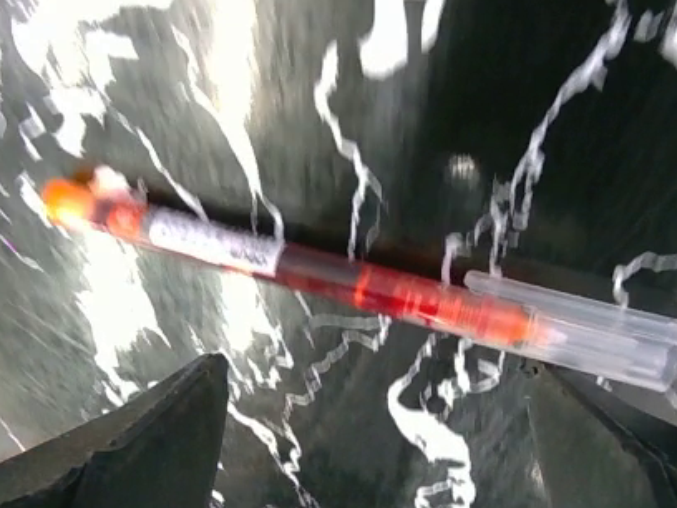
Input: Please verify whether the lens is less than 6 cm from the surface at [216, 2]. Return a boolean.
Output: False
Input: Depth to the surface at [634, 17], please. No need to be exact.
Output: 10 cm.
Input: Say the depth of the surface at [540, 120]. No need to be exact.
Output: 11 cm.
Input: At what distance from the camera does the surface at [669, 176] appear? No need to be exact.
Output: 11 cm.
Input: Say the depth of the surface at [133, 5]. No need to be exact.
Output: 12 cm.
